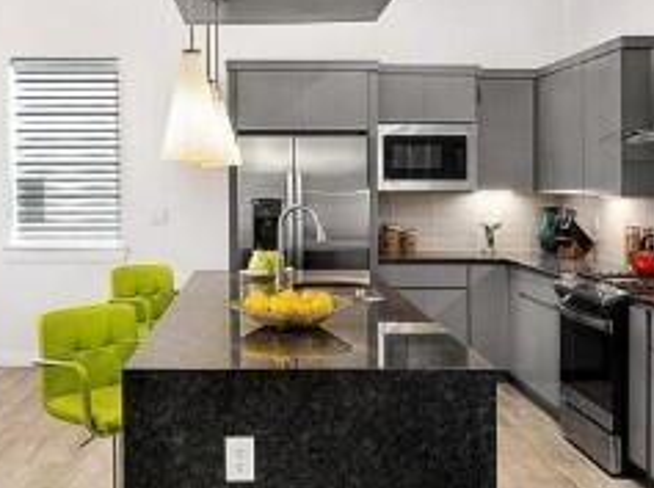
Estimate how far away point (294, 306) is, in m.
3.434
